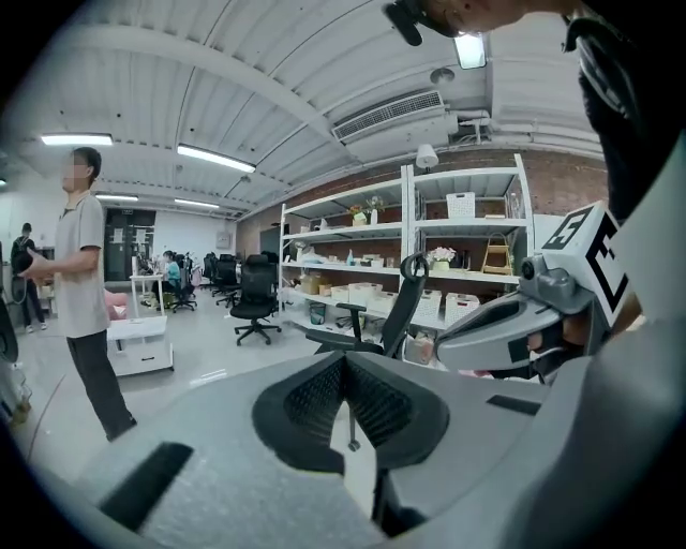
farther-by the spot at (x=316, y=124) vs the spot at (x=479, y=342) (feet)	4.8
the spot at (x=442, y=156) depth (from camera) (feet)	5.4
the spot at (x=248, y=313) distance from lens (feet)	5.8
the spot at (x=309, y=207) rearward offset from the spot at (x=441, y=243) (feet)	1.8
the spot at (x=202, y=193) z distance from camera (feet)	11.6
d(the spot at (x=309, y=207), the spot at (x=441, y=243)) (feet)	6.0
